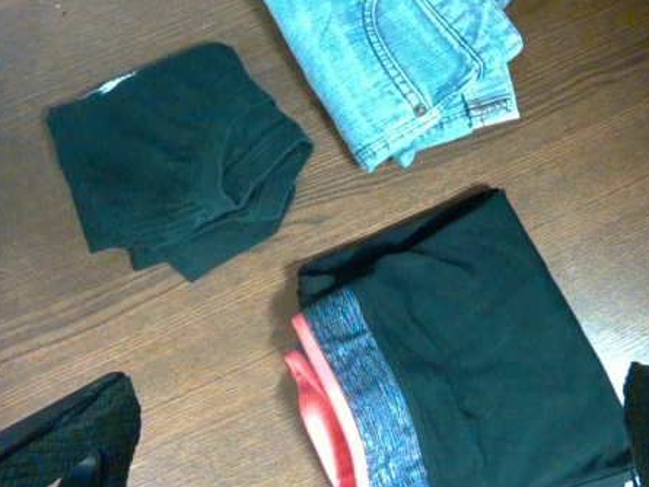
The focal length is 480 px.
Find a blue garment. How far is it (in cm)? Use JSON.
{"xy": [403, 38], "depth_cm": 35.0}
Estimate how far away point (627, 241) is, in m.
0.372
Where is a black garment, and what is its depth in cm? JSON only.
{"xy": [498, 368], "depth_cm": 33.1}
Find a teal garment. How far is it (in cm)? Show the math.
Position in the image: (183, 149)
Opposite edges: (77, 210), (295, 123)
Size in pixels = sqrt((295 - 77)^2 + (210 - 123)^2) = 235 px
Physical size ≈ 16.7 cm
Distance = focal length * physical size / size in pixels = 480 * 16.7 / 235 = 34.1 cm
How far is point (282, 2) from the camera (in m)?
0.356
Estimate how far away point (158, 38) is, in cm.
38.8
